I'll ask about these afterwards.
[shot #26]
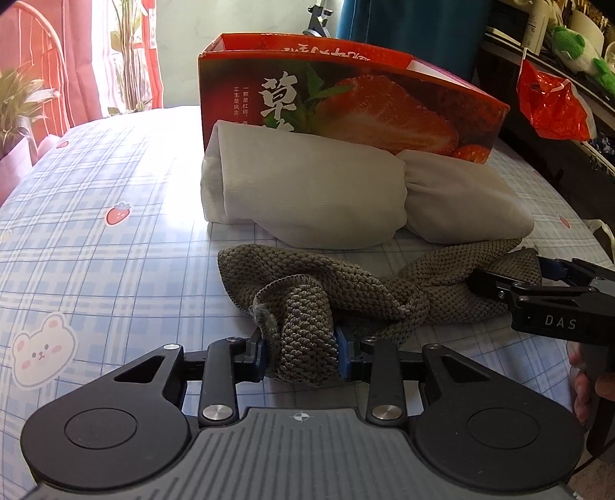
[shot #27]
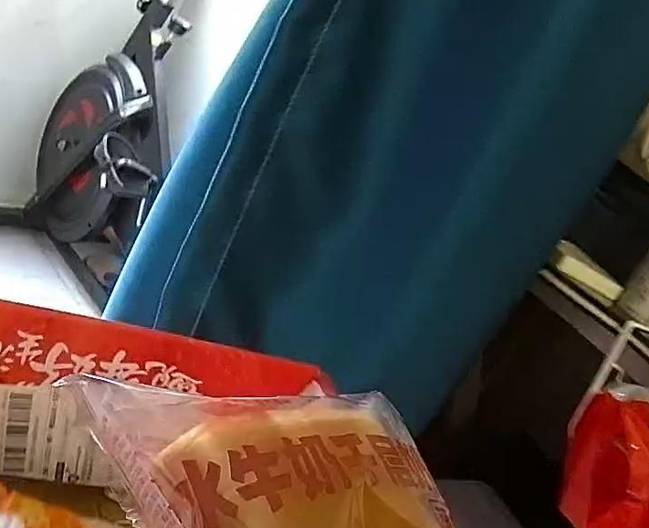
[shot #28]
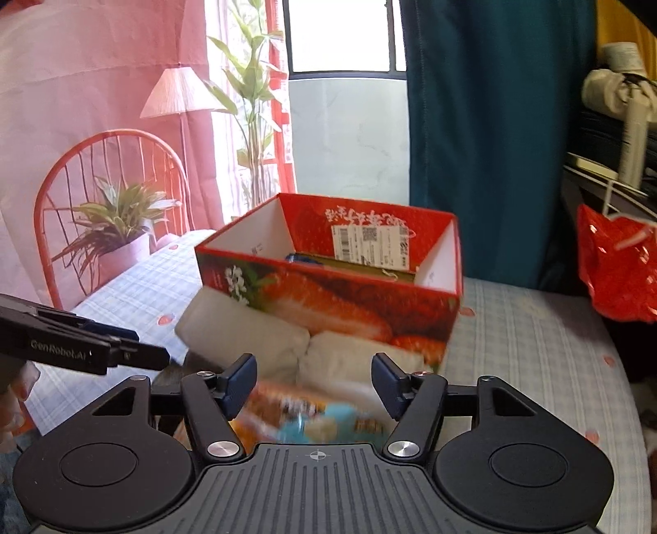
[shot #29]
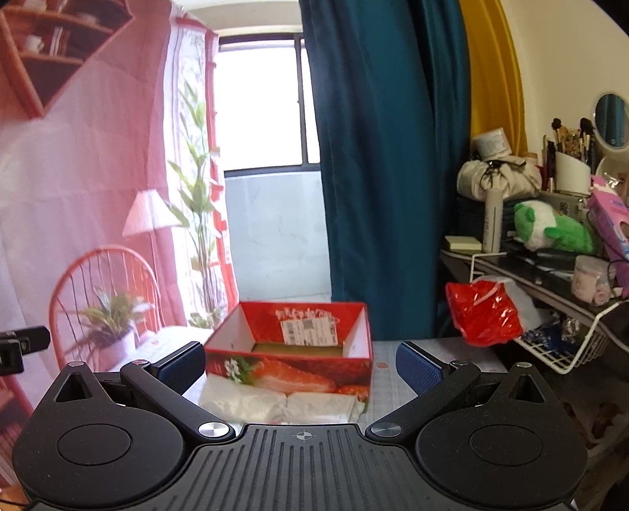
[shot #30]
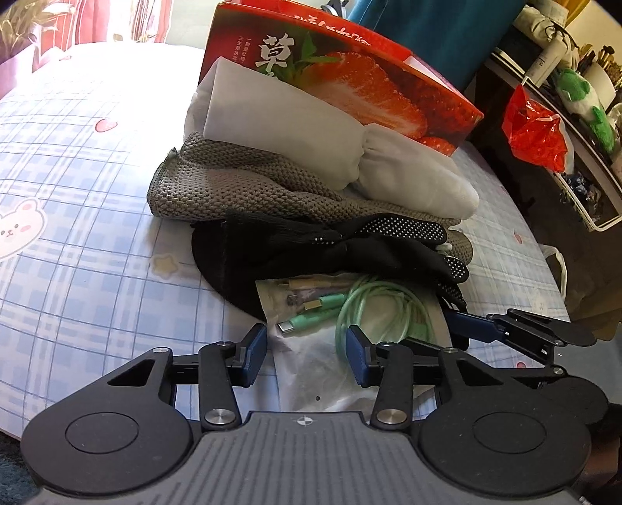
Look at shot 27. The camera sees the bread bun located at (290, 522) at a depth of 134 millimetres.
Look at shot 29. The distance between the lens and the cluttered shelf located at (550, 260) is 443 millimetres.
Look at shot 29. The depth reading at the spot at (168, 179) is 852 millimetres.
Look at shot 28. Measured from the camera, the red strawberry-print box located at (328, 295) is 308 millimetres away.
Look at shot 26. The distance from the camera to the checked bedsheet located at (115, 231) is 209 millimetres.
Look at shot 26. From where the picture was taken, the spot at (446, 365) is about 83 millimetres away.
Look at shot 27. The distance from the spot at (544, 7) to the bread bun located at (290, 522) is 402 millimetres.
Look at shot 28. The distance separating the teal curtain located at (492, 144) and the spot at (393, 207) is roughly 202 millimetres.
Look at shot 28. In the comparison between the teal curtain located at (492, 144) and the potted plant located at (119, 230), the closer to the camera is the teal curtain.
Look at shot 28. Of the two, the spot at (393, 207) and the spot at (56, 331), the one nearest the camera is the spot at (56, 331).
